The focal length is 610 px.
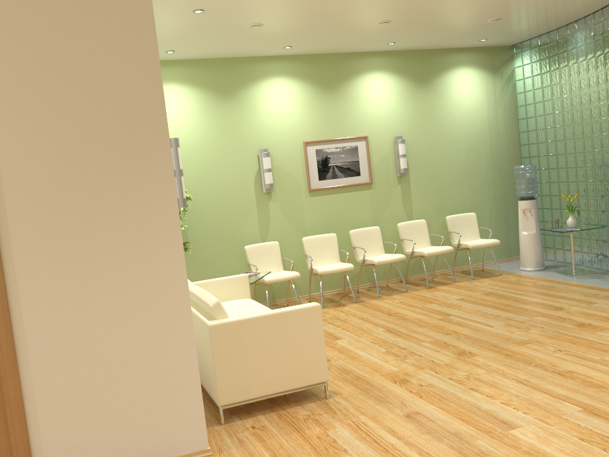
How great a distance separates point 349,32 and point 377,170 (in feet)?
7.23

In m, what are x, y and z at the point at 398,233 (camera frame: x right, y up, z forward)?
(1.38, -0.07, 9.07)

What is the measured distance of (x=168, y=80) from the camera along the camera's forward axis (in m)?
7.75

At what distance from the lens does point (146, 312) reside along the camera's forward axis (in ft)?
12.3

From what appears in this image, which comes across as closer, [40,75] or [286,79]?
[40,75]

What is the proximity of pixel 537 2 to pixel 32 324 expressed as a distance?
20.6ft

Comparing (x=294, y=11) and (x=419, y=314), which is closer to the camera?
(x=294, y=11)

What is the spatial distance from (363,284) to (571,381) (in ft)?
14.7

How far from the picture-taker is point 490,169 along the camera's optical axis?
961cm

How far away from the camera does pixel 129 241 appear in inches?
145

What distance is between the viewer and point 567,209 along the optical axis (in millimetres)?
8328

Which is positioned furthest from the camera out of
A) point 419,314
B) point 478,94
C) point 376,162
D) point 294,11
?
point 478,94

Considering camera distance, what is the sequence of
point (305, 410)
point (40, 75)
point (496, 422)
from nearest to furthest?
point (40, 75) → point (496, 422) → point (305, 410)

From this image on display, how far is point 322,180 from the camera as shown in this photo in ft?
28.1

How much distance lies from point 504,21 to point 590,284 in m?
3.44

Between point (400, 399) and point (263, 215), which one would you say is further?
point (263, 215)

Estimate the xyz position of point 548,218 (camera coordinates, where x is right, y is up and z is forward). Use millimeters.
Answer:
(3691, 157, 9402)

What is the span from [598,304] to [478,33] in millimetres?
3943

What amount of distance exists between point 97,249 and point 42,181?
50 cm

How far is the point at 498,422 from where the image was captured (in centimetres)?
400

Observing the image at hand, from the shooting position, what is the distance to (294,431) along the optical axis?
416 cm

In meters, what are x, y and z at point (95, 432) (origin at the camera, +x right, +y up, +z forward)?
(-1.26, -1.23, 3.66)

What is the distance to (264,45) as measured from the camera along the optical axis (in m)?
7.53
